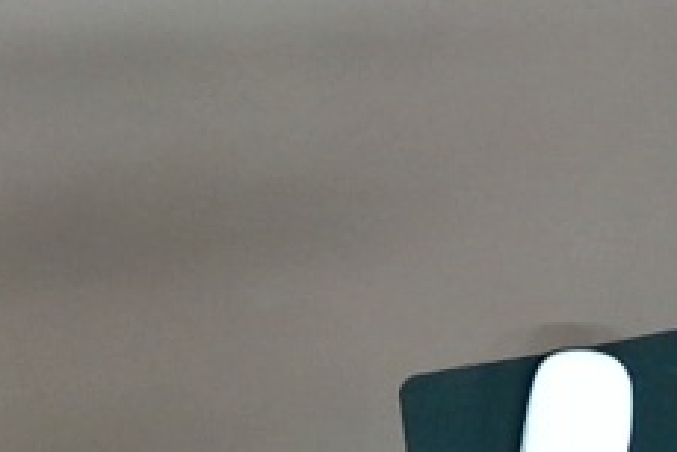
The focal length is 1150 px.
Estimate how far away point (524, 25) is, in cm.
59.6
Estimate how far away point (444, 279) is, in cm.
62.6
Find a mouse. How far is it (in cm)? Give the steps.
Position in the image: (580, 418)
Edge pixels: (526, 432), (628, 447)
Size in pixels = sqrt((628 - 526)**2 + (447 - 432)**2) = 103 px
Actual size ~ 5.9 cm
Distance from the camera = focal length * actual size / size in pixels = 1150 * 5.9 / 103 = 65.9 cm
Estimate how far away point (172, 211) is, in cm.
60.8
